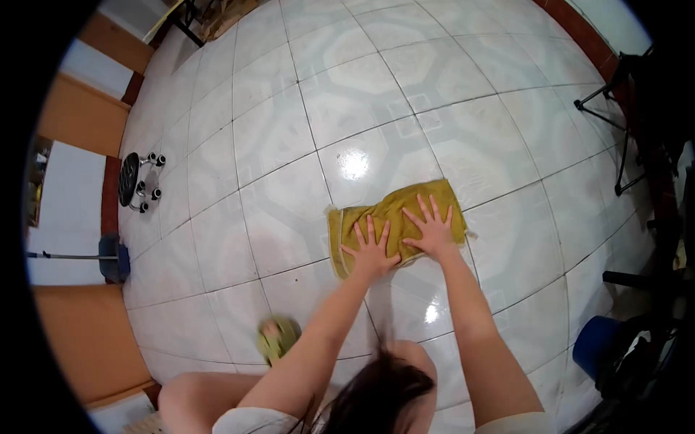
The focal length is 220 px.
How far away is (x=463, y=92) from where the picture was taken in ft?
1.85

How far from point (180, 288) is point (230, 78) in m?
0.97

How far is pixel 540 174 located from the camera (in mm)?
500

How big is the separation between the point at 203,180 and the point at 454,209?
87.5 centimetres

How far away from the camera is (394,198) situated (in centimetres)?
54.9

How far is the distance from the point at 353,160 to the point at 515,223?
19.00 inches

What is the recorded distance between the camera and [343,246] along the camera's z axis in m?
0.57

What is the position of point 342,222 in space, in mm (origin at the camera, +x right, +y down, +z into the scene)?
(-54, 13, 572)

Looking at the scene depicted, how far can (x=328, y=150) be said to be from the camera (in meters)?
0.61

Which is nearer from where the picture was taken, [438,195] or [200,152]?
[438,195]

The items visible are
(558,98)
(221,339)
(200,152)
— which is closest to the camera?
(558,98)

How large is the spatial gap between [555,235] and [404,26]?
888 millimetres

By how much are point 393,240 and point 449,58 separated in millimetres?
643

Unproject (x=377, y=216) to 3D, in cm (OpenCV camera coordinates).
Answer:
(3.5, -0.2, 55.6)

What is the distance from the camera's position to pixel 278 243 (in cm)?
61.8

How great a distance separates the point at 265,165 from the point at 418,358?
654 millimetres

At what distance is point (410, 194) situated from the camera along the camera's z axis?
1.801 feet

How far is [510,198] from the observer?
0.52 meters

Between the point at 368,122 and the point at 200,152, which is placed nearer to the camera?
the point at 368,122

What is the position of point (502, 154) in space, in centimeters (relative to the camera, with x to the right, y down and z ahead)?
(40.0, -18.0, 53.3)

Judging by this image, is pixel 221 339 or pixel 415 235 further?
pixel 221 339

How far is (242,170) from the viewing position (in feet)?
2.18

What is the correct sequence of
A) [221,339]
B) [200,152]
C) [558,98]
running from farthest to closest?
[200,152]
[221,339]
[558,98]
